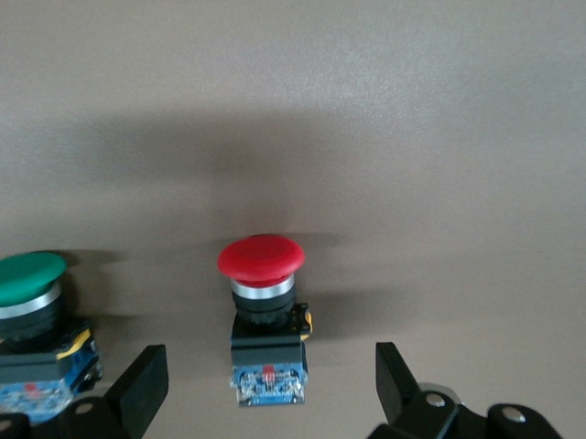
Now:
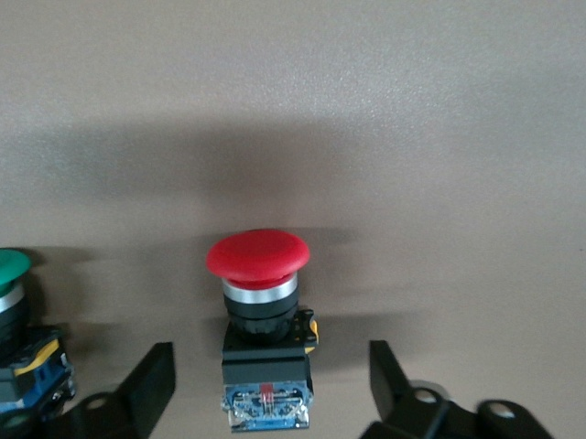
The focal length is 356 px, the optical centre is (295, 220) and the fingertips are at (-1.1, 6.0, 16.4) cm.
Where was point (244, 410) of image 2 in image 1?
[250, 388]
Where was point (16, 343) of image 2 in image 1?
[55, 332]
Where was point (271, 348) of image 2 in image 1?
[272, 336]
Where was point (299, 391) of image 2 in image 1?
[296, 372]
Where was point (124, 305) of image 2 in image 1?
[144, 300]
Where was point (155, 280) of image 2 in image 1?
[171, 277]
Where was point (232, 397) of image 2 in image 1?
[239, 377]
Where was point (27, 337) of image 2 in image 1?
[64, 327]
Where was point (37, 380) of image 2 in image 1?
[73, 363]
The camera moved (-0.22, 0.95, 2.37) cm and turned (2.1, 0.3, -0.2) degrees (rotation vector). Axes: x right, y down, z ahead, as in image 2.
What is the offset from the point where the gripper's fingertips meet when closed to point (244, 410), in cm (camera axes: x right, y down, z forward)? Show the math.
In image 1: (250, 388)
Lens distortion: small
Without the rotation = (250, 388) rotated by (-2.1, -0.3, 0.2) degrees = (247, 404)
Parallax in y = 404 - 410 = -6 px, too small to triangulate
Depth by eye ~ 14.6 cm
Right of the camera = (x - centre x) * depth / focal length = (244 - 295) * 14.6 / 356 = -2.1 cm
Down from the camera = (y - centre y) * depth / focal length = (410 - 220) * 14.6 / 356 = 7.8 cm
From the fingertips = (right, down, depth) - fingertips = (-2.1, 7.8, 14.6) - (-1.1, 6.0, 16.4) = (-1.0, 1.8, -1.8) cm
If I closed now, would that point be between the fingertips? maybe
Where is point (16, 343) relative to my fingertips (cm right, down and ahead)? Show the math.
In image 1: (55, 332)
Lens distortion: small
Without the rotation = (55, 332) rotated by (-2.1, -0.3, 0.2) degrees = (49, 346)
Parallax in x = 49 - 16 = 33 px
Pixels from centre = 49 - 295 = -246 px
Depth = (focal length * move right - pixels from centre * move ahead) / parallax = (356 * (-0.22) - (-246) * 2.37) / 33 = (-78.32 - (-583.02)) / 33 = 504.7 / 33 = 15.3 cm
Right of the camera ~ -12.2 cm
Down from the camera ~ 5.3 cm
From the fingertips = (right, down, depth) - fingertips = (-12.2, 5.3, 15.3) - (-1.1, 6.0, 16.4) = (-11.1, -0.7, -1.1) cm
If I closed now, would that point be between the fingertips? no
